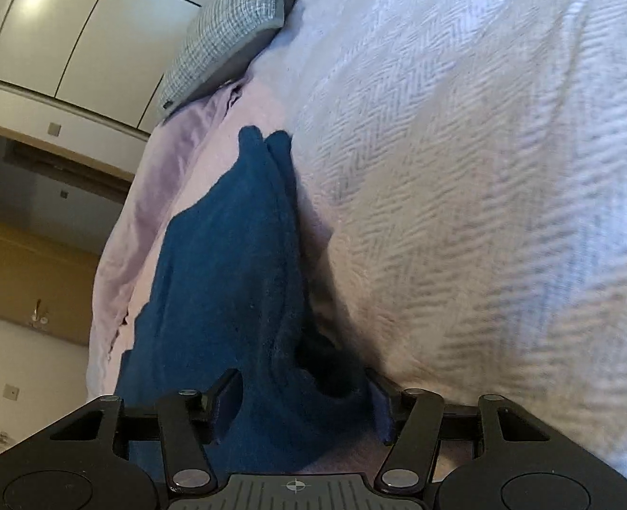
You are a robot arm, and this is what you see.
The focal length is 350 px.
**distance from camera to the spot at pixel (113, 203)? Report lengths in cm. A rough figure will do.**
295 centimetres.

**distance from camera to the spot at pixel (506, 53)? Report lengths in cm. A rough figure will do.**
13 centimetres.

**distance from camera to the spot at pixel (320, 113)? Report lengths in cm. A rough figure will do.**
28 centimetres.

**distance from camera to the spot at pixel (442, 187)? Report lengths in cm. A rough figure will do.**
15 centimetres.

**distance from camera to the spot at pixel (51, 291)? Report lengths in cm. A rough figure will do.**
182 centimetres.

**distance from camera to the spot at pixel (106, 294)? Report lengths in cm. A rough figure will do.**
79 centimetres.

